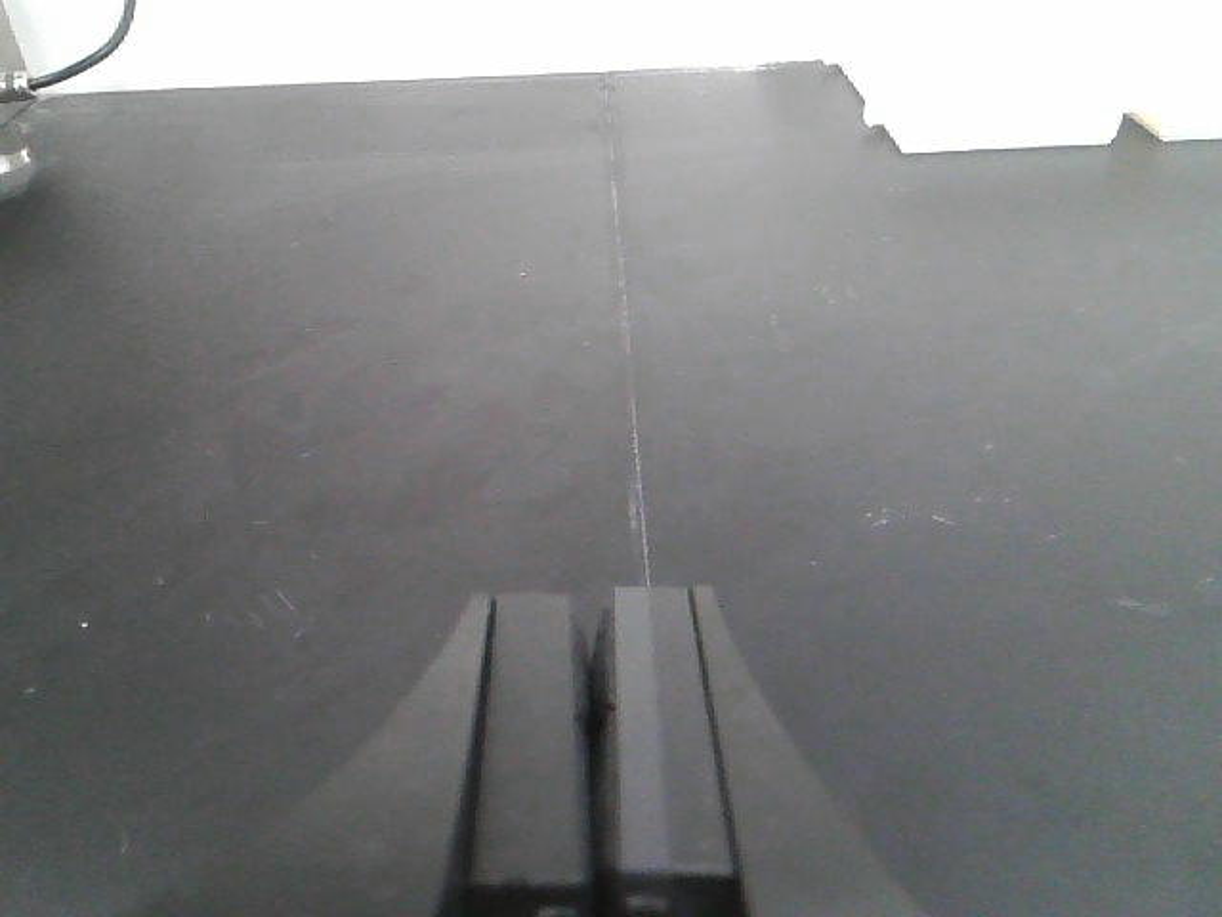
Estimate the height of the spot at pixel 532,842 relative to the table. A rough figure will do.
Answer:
Measured up from the table, the spot at pixel 532,842 is at 15 centimeters.
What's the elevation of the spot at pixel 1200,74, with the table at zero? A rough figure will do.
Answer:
Relative to the table, the height of the spot at pixel 1200,74 is 5 centimeters.
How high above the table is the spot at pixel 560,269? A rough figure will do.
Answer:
Relative to the table, the height of the spot at pixel 560,269 is 0 centimeters.
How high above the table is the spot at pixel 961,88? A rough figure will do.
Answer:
The spot at pixel 961,88 is 4 centimeters above the table.
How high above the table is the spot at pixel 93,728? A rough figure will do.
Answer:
The spot at pixel 93,728 is 0 centimeters above the table.
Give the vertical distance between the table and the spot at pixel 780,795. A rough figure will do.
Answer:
The spot at pixel 780,795 is 15 centimeters above the table.
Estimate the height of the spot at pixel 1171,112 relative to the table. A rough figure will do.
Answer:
Relative to the table, the height of the spot at pixel 1171,112 is 2 centimeters.
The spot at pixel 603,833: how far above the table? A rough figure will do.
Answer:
The spot at pixel 603,833 is 15 centimeters above the table.
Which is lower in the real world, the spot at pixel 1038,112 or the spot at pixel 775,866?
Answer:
The one that's lower is the spot at pixel 1038,112.
